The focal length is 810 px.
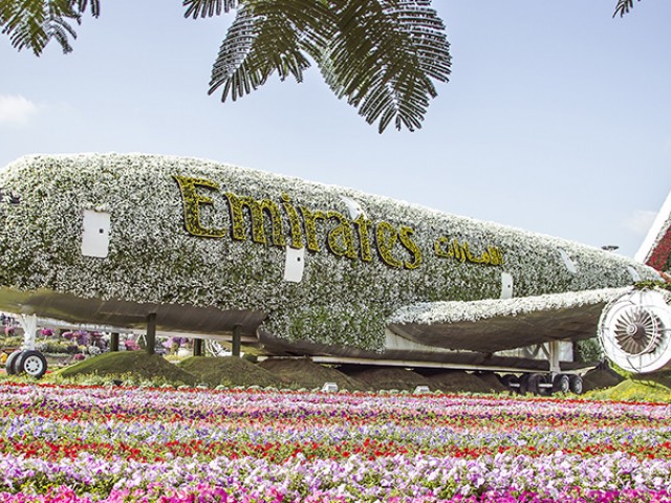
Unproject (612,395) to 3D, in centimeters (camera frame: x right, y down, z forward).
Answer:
(548, 285, 1619)

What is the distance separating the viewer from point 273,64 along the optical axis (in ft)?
5.73

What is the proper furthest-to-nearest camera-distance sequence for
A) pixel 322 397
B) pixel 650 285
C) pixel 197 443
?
pixel 650 285 > pixel 322 397 > pixel 197 443

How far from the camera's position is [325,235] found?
650 inches

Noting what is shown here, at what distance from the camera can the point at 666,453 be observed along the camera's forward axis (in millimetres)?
6638

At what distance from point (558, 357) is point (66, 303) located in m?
12.8

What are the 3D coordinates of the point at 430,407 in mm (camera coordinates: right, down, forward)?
(1309, 2152, 11251)

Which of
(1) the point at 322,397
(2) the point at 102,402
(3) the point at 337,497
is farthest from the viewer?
(1) the point at 322,397

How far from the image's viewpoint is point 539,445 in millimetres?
7094

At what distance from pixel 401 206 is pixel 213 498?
1496cm

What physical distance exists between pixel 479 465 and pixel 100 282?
10203 mm

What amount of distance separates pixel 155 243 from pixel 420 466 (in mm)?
10245

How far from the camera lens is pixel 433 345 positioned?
18.6 metres

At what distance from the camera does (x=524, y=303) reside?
16.3m

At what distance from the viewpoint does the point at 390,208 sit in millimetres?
18103

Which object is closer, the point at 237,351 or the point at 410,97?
the point at 410,97

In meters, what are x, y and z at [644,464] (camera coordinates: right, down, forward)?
(1.94, 1.34, 5.16)

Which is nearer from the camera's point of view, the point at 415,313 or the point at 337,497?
the point at 337,497

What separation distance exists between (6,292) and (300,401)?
219 inches

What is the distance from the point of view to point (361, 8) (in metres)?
1.64

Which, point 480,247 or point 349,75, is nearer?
point 349,75

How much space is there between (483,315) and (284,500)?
13.1m

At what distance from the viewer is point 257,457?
5.38 metres
